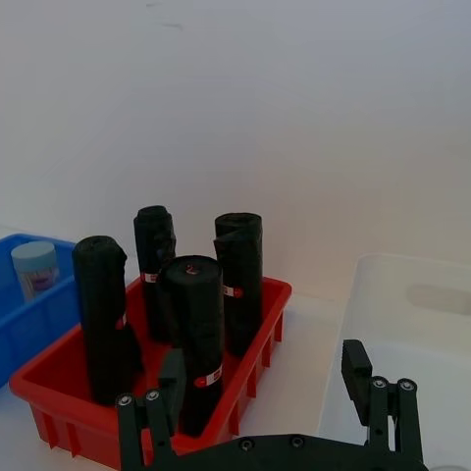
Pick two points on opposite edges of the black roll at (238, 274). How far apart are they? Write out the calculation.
Real span: about 15.6 cm
Endpoints: (237, 213), (240, 355)
Span in pixels = sqrt((240 - 237)^2 + (355 - 213)^2) = 142 px
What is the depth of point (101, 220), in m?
0.653
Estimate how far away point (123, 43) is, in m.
0.520
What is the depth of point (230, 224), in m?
0.376
